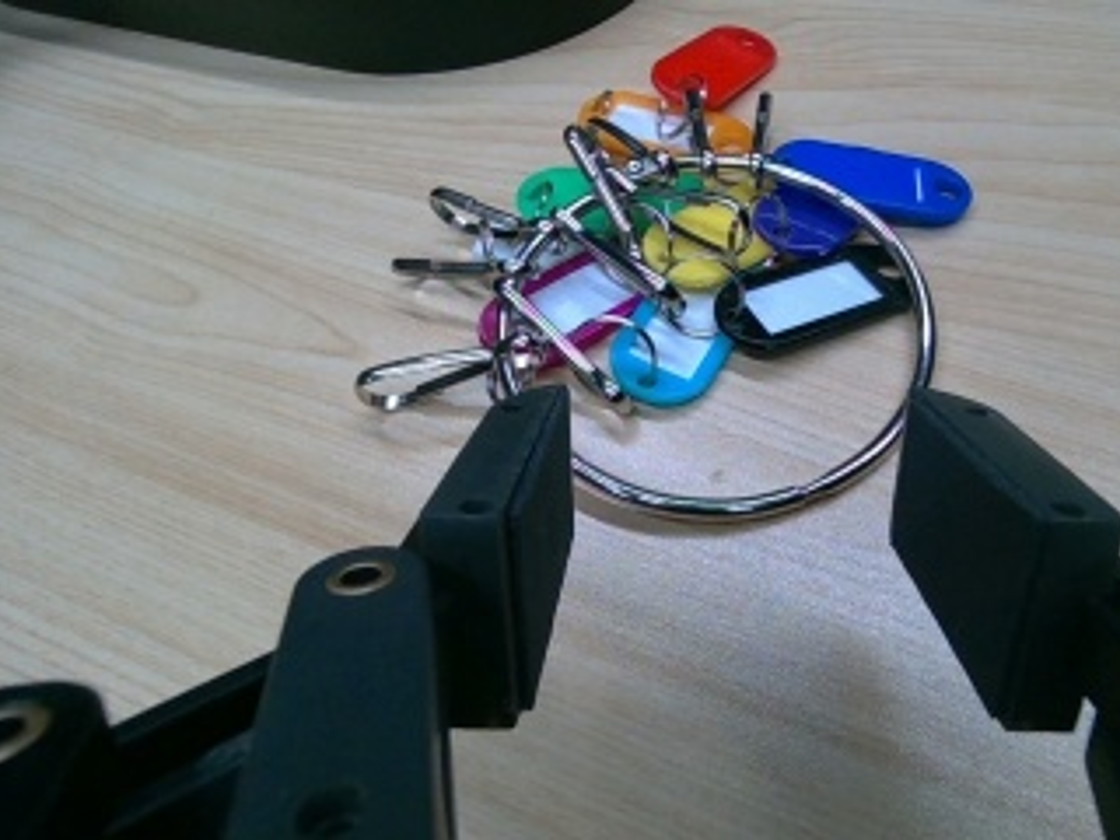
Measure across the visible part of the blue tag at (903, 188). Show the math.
Real size ≈ 4.0 cm
Opposite edges: (800, 170), (972, 201)
Size in pixels = √((972 - 800)² + (201 - 170)²) = 175 px
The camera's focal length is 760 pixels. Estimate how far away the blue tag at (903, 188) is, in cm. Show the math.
Distance = focal length · real size / size in pixels = 760 · 4.0 / 175 = 17.4 cm
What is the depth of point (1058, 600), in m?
0.069
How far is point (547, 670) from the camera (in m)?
0.123
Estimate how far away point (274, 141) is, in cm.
21.5
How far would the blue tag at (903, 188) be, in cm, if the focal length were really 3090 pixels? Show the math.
Distance = focal length · real size / size in pixels = 3090 · 4.0 / 175 = 70.6 cm
